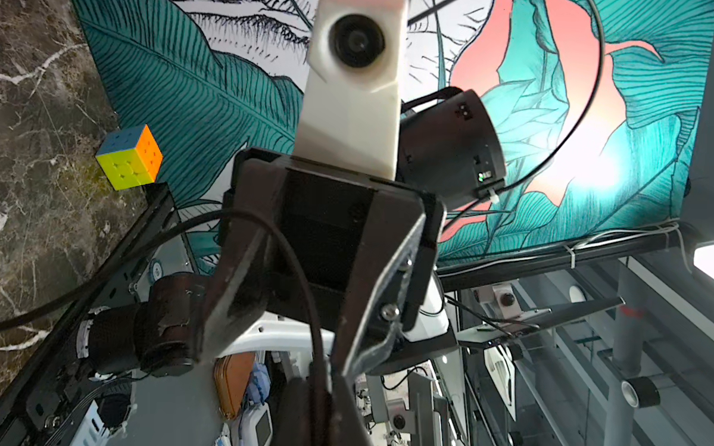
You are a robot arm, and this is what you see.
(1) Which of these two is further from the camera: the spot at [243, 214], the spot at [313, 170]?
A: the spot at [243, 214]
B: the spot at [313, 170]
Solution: B
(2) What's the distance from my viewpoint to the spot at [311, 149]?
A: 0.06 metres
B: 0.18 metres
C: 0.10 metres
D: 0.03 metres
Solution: B
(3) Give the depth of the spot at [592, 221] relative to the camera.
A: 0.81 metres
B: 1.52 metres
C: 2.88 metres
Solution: A
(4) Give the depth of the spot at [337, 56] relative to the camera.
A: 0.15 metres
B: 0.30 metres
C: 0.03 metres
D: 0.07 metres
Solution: A
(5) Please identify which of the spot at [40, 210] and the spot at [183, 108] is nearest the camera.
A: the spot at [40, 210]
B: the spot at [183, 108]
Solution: A
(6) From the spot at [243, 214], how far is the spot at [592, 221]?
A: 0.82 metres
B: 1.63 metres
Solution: A
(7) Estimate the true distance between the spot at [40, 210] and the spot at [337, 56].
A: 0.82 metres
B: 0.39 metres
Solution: B
